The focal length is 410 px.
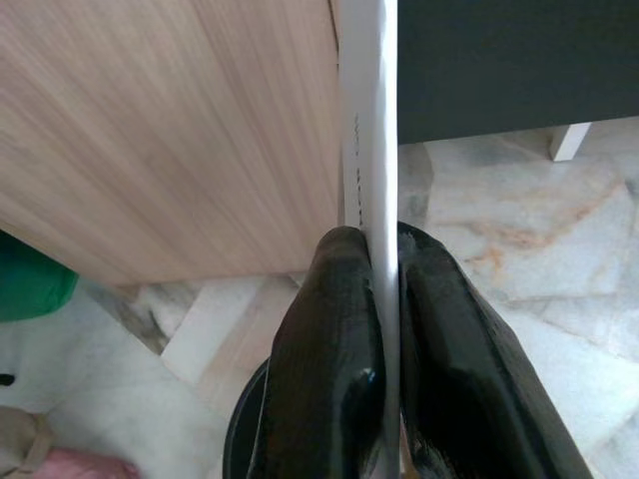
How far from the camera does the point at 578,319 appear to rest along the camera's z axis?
70.1 centimetres

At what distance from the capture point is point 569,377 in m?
0.663

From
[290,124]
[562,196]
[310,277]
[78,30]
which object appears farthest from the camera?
[562,196]

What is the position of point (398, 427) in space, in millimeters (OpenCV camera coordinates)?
(14, 33, 70)

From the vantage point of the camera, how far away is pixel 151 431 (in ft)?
2.536

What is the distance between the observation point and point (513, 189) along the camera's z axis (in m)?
0.844

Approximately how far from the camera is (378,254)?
0.071 meters

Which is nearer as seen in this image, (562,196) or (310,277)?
(310,277)

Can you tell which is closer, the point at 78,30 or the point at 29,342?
the point at 78,30

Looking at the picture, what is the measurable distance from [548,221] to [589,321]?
0.206 meters

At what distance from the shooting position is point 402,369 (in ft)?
0.222

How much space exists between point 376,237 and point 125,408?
2.951 ft

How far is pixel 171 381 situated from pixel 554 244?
0.795 meters

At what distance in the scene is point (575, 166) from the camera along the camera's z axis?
84.4 centimetres

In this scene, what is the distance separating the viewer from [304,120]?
16.64 inches

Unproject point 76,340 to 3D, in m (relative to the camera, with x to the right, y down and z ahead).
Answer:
(-0.532, 0.228, 0.882)

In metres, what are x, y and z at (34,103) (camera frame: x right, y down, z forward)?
(-0.284, -0.133, 0.402)

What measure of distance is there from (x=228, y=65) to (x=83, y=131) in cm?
19.2

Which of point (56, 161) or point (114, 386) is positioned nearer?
point (56, 161)

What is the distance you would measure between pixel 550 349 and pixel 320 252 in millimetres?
755

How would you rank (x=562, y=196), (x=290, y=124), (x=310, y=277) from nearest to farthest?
1. (x=310, y=277)
2. (x=290, y=124)
3. (x=562, y=196)

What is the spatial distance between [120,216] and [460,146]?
2.346 ft

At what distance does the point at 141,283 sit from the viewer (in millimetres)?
819
